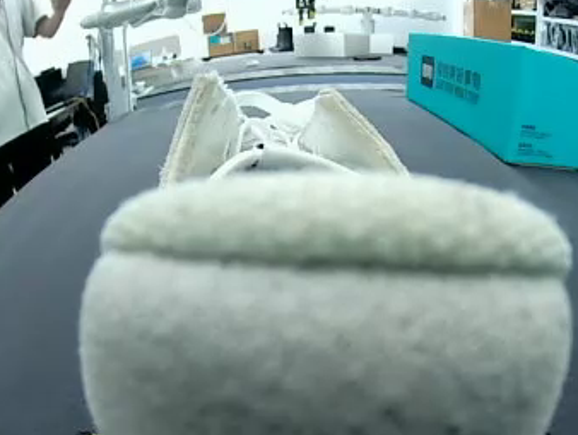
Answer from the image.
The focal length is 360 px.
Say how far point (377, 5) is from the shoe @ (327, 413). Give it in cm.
445.5cm
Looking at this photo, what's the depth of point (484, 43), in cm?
36.1cm
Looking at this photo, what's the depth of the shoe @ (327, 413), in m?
0.039m
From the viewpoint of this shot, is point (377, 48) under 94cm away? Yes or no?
No
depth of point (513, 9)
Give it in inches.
139.3in
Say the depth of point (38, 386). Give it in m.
0.141m
